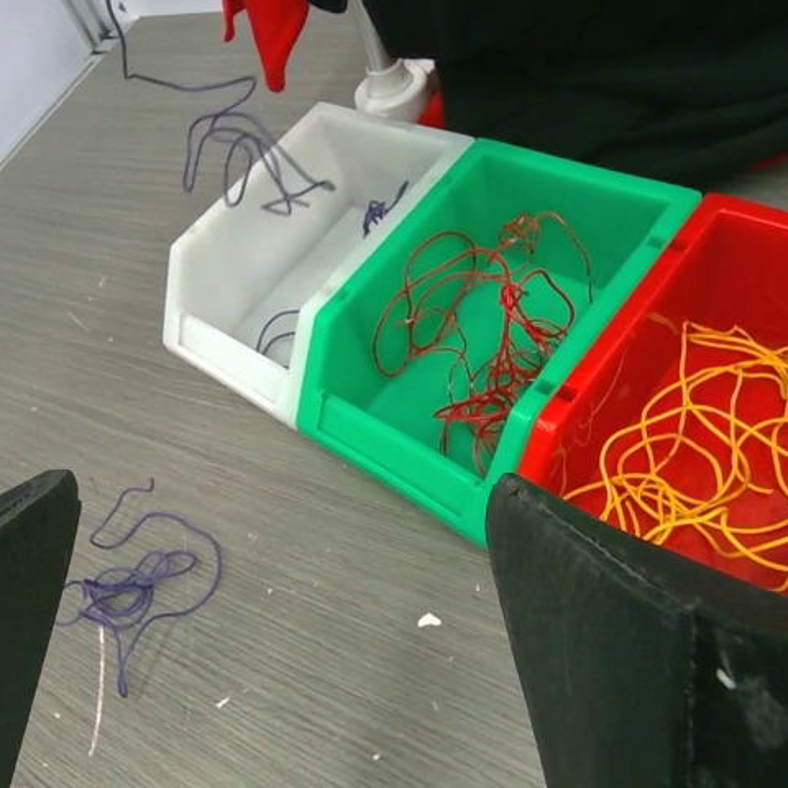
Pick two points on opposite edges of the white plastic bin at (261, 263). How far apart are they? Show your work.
Physical span ≈ 18.3 cm
Edge pixels: (209, 374), (370, 116)
Span in the image = sqrt((370 - 209)^2 + (374 - 116)^2) = 304 px
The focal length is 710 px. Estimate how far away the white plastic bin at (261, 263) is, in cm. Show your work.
Distance = focal length * physical span / span in the image = 710 * 18.3 / 304 = 42.7 cm
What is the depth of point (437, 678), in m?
0.314
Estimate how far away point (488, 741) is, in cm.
29.4
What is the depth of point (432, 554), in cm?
34.7
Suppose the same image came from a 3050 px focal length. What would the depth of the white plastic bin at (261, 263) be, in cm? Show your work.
Distance = focal length * physical span / span in the image = 3050 * 18.3 / 304 = 183.6 cm
